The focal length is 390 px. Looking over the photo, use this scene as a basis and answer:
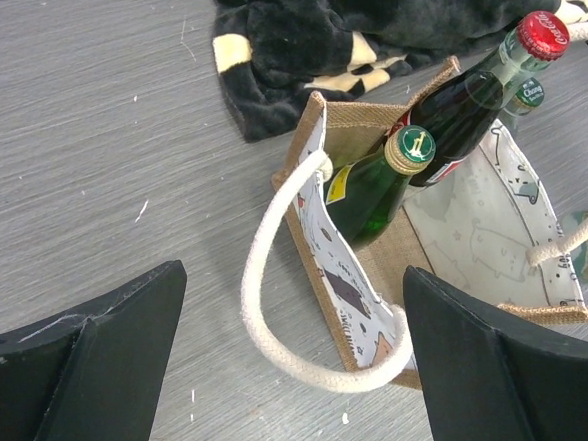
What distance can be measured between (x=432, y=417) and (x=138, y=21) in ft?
1.557

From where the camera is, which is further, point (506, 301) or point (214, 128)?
point (214, 128)

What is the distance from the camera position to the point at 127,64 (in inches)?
16.38

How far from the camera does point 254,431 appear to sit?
335 millimetres

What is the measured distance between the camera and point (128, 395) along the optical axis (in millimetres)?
101

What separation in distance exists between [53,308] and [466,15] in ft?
1.694

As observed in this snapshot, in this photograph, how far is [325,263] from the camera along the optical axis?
330 mm

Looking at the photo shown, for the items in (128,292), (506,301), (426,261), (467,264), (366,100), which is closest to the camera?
(128,292)

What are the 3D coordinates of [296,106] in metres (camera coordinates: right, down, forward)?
(0.003, -0.124, 0.428)

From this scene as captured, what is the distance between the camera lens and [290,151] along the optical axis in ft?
1.136

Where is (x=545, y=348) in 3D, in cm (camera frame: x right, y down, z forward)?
(4.5, 2.3, 6.9)

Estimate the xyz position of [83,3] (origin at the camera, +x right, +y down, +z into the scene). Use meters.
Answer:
(-0.229, -0.236, 0.428)

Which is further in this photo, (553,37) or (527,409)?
(553,37)

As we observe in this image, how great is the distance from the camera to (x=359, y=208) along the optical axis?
11.41 inches

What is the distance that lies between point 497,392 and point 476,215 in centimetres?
29.4

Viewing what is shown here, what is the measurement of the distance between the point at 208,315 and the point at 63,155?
0.206 metres

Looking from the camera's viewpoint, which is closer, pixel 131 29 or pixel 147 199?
pixel 147 199

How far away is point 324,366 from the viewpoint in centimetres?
36.3

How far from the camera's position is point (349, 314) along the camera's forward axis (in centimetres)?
35.9

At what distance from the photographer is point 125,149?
1.272ft

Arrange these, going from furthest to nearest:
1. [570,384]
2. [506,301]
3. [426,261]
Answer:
[426,261], [506,301], [570,384]

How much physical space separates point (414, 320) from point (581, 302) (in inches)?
7.63

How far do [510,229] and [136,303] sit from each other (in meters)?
0.302
